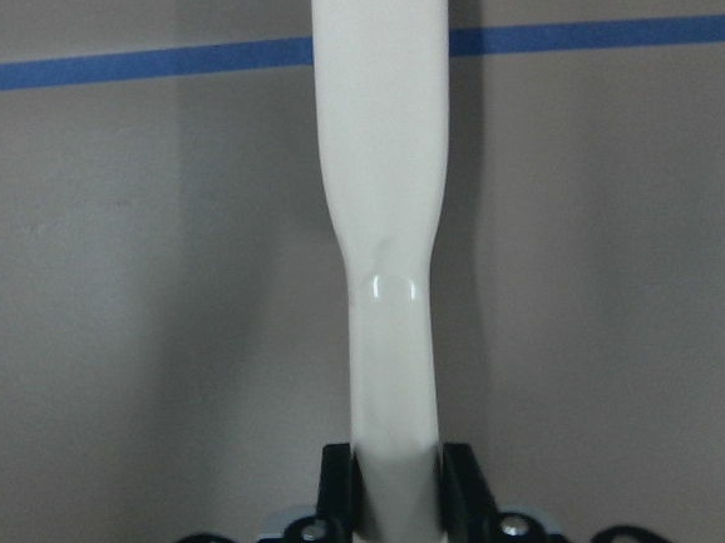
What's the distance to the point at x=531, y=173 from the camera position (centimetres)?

Roughly 21.9cm

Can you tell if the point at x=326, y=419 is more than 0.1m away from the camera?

Yes

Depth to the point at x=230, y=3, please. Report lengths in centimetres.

Roughly 21.6cm

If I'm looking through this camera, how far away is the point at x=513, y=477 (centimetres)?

Roughly 22.5cm

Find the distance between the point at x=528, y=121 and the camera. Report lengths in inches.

Roughly 8.6in

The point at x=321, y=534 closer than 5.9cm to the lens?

No

